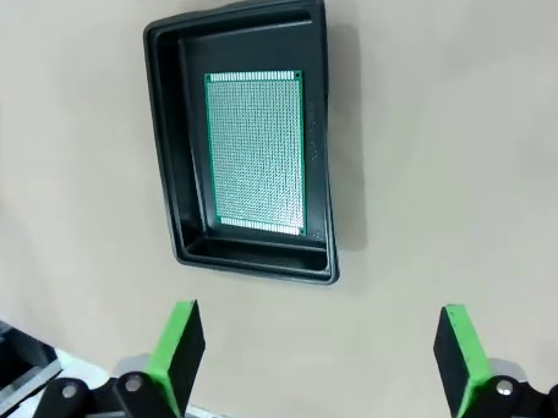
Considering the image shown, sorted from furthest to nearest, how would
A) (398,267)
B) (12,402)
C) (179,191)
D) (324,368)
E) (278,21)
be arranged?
1. (12,402)
2. (324,368)
3. (179,191)
4. (398,267)
5. (278,21)

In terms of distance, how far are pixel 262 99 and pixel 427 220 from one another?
0.142 metres

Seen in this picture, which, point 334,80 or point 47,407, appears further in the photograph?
point 334,80

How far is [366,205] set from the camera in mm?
296

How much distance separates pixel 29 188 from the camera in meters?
0.477

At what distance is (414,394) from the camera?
1.085 feet

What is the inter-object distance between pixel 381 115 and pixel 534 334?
192mm

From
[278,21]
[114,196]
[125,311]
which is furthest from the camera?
[125,311]

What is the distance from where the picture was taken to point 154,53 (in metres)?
0.300

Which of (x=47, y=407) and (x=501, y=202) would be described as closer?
(x=47, y=407)

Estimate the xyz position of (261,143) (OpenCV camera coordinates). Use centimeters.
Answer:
(-1.3, -4.7, 31.6)

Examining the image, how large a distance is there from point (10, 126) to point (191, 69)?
298 mm

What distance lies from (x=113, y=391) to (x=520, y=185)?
0.250 metres

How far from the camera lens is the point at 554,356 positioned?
0.266m

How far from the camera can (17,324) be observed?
0.631m

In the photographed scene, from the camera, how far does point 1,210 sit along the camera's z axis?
53.2 centimetres

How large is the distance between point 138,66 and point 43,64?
147 mm

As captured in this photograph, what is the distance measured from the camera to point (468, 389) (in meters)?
0.095

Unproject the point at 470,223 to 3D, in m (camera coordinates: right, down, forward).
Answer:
(0.125, 0.010, 0.267)

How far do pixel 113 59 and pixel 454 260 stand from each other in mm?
325

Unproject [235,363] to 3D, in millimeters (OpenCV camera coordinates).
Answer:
(-44, 151, 410)

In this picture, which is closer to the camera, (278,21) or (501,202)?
(501,202)

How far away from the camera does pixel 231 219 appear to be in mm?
350
